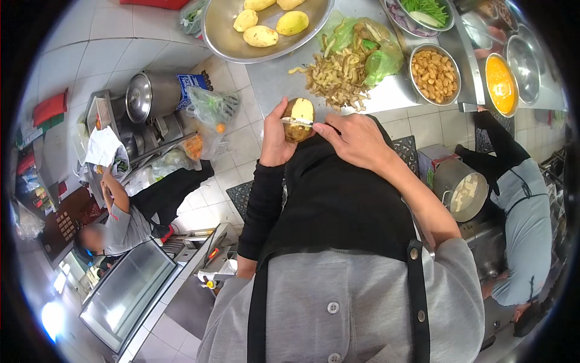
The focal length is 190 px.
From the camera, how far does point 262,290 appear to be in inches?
8.05

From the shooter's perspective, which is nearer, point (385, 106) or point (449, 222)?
point (449, 222)

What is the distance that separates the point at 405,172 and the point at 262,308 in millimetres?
317

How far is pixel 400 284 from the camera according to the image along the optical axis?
0.159 meters

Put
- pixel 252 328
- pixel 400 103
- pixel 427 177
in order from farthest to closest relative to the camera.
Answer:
1. pixel 427 177
2. pixel 400 103
3. pixel 252 328

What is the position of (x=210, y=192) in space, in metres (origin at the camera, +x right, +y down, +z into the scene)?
(-0.938, 0.071, 1.910)

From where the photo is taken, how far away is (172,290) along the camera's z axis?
111.0 centimetres

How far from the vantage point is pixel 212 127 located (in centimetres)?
134.0

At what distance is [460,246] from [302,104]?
0.419 m

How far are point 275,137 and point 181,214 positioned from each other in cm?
244.8

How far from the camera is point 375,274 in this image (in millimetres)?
175

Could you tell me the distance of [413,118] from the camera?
1146mm

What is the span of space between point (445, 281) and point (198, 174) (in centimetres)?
176.2

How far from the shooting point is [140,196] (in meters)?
0.861

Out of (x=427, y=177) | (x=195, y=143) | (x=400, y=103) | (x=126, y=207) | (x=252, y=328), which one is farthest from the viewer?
(x=195, y=143)

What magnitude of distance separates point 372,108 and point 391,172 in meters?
0.257

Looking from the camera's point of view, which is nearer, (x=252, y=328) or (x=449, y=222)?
(x=252, y=328)

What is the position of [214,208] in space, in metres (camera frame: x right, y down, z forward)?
(-0.923, 0.260, 1.985)

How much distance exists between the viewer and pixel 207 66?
49.51 inches

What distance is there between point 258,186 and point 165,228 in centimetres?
111.4

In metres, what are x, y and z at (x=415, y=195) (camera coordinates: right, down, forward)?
(0.227, 0.018, 0.296)

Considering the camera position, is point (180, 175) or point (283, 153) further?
point (180, 175)

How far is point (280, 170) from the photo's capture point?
1.242 feet
